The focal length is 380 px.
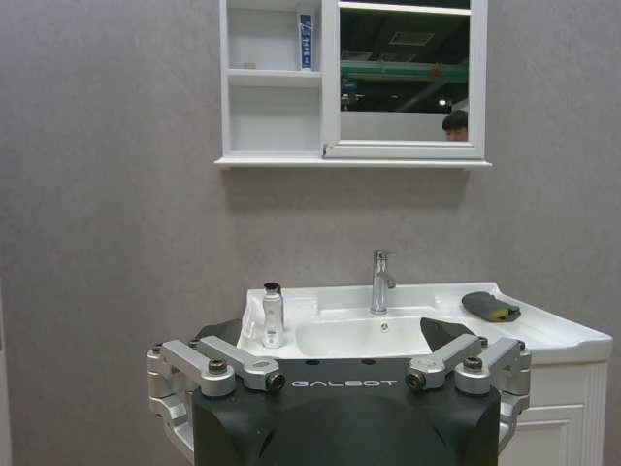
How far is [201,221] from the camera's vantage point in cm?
115.6

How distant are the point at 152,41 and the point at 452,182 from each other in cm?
100.9

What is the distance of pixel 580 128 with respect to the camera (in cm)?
127.3

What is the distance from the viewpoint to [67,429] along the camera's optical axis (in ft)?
3.811

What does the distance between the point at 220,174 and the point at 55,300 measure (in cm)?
61.8

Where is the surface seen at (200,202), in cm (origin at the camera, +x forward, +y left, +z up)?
(115.1, 33.6, 10.8)

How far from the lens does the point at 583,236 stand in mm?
1306

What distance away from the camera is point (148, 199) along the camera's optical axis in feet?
3.723

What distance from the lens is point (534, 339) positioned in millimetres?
902

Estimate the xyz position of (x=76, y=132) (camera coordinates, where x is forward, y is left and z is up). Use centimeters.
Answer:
(109.7, 68.3, 30.7)

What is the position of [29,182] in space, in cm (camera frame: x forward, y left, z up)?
(109.5, 81.6, 16.3)

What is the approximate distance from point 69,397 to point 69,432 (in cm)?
11.2

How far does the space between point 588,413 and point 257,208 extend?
966 millimetres

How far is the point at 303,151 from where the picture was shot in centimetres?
117.1

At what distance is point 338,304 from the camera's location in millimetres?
1192

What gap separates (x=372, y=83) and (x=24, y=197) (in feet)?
3.476

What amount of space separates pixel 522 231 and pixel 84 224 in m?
1.390

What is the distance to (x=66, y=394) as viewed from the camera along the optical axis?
115.3 centimetres
